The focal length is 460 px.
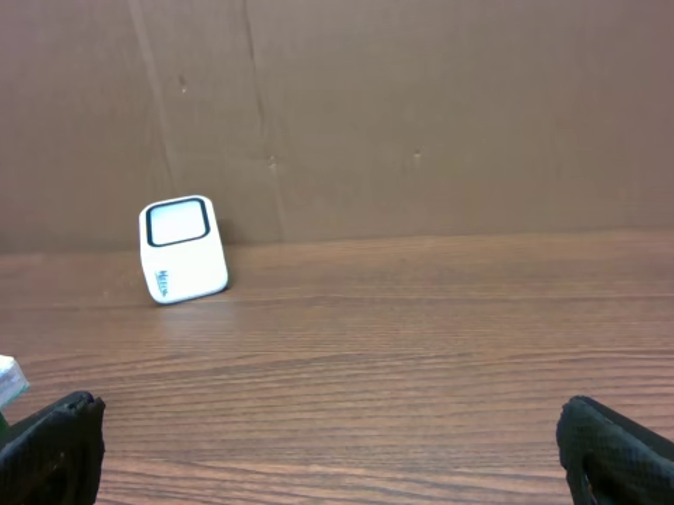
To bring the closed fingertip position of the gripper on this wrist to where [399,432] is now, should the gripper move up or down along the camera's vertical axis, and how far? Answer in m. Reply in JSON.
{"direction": "down", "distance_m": 0.094}

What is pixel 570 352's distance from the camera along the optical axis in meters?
0.380

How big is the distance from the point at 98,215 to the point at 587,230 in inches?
27.40

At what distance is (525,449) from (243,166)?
0.478m

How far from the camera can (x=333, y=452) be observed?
31.5cm

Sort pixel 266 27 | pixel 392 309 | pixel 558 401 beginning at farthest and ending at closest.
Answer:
1. pixel 266 27
2. pixel 392 309
3. pixel 558 401

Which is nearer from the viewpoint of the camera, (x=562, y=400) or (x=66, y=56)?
(x=562, y=400)

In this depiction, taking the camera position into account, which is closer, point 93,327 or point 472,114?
point 93,327

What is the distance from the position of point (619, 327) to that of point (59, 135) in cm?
72.5

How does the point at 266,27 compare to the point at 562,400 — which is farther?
the point at 266,27

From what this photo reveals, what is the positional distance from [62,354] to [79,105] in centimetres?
34.8

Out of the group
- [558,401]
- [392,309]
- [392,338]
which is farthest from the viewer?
[392,309]

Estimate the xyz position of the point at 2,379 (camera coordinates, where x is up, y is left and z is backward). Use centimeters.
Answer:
(-7.2, 19.0, -25.7)

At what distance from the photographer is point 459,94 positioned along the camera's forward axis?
21.29 inches

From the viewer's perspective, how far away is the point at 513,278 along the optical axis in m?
0.501

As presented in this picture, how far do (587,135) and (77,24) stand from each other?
643mm

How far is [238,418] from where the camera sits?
353 mm

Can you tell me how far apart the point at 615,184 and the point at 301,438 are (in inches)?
19.29

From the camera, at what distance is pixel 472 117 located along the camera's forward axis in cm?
55.0

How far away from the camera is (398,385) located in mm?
368

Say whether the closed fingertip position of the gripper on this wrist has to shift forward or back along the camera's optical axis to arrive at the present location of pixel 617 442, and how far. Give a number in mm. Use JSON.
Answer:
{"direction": "back", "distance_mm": 18}

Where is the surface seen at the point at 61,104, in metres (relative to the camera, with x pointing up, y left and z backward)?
(0.202, 0.377, -0.620)

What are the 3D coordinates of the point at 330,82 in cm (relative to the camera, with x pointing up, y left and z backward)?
(20.9, 0.8, -55.7)

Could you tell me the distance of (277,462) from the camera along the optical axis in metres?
0.313

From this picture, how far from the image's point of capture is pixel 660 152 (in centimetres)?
53.6

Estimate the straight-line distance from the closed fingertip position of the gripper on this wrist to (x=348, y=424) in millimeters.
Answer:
259

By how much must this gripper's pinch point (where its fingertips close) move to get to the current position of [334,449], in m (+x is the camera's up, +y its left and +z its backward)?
(-0.103, 0.002, -0.222)
